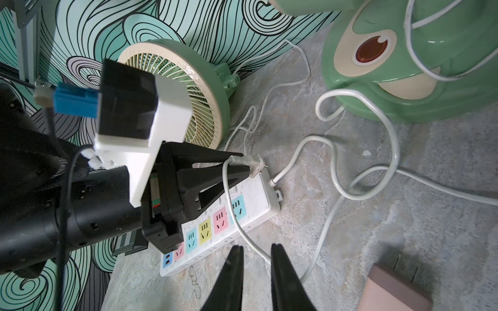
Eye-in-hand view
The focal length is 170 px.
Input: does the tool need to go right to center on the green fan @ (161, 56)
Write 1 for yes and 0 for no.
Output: 0
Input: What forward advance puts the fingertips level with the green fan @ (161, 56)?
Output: 10.5 inches.
